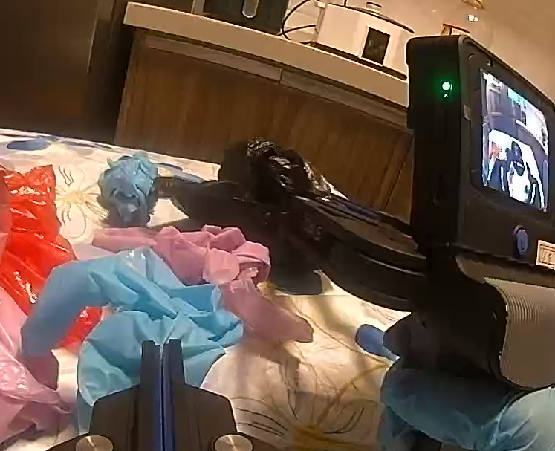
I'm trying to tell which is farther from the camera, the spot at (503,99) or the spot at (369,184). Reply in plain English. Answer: That would be the spot at (369,184).
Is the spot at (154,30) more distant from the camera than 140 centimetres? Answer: nope
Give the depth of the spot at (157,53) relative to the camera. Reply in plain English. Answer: 89.5 centimetres or so.
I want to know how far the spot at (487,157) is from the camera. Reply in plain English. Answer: I'd estimate 14.5 centimetres.
